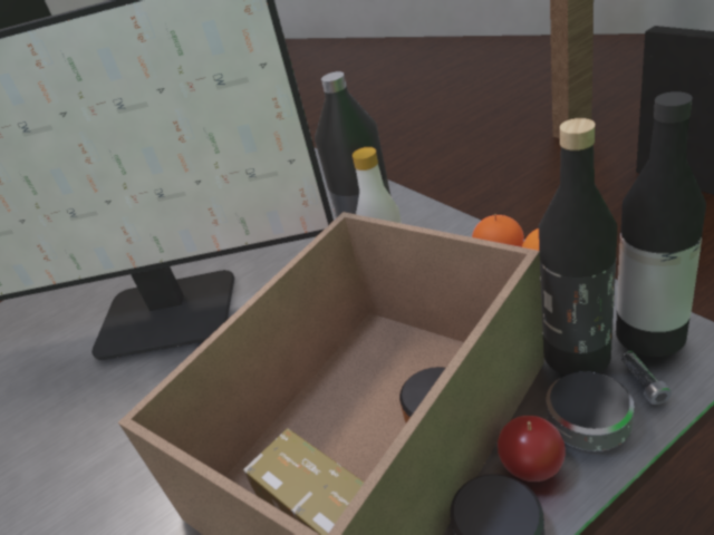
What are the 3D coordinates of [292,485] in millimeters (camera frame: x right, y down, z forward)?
(-63, 214, 607)

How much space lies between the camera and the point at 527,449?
2.012 feet

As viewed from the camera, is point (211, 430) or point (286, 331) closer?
point (211, 430)

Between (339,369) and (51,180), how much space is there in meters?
0.476

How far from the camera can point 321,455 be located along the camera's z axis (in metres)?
0.629

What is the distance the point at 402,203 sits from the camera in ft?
3.685

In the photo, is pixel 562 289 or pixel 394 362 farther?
pixel 394 362

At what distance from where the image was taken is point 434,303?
802 mm

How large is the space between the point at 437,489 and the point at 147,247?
56.3 cm

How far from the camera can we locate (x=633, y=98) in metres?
2.667

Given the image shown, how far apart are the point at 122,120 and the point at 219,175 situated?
0.144 metres

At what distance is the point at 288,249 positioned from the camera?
3.546 ft

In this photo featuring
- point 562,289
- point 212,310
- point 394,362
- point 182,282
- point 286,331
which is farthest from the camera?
point 182,282

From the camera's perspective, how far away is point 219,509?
0.555 metres

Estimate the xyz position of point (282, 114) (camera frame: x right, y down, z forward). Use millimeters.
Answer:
(-97, -199, 803)

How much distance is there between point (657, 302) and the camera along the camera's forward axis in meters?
0.694

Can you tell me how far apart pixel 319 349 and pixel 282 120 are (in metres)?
0.304
